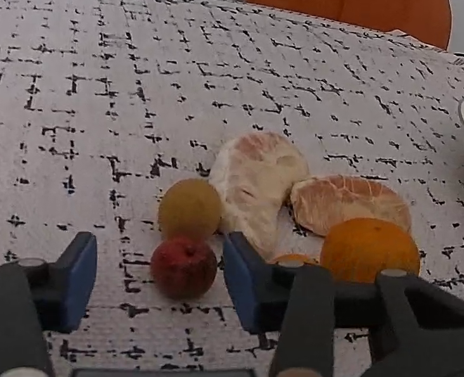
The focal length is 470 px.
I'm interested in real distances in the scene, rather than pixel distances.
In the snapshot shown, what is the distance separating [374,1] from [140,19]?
2.001 feet

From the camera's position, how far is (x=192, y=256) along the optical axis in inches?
6.65

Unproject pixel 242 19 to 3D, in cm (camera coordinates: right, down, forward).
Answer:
(1.3, -17.0, 45.6)

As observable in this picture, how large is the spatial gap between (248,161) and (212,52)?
15.8 centimetres

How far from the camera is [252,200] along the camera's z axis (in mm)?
215

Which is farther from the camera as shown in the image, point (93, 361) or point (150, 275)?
point (150, 275)

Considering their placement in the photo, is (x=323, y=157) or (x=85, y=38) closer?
(x=323, y=157)

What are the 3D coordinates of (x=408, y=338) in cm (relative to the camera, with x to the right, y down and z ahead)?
(3.0, 2.6, 7.3)

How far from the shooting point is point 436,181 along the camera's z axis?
0.303 metres

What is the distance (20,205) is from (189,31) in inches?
9.74

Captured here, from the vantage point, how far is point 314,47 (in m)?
0.432

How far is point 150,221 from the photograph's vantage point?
0.207m

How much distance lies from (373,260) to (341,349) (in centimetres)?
3.7

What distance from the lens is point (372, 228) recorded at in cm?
19.4

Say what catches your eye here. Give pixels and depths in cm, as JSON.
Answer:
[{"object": "small red fruit", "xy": [183, 269], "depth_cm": 16.7}, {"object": "yellow-green fruit", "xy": [190, 208], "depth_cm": 19.2}]

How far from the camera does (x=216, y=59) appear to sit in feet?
1.154

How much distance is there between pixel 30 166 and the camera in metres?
0.204

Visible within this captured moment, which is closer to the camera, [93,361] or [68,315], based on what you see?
[68,315]
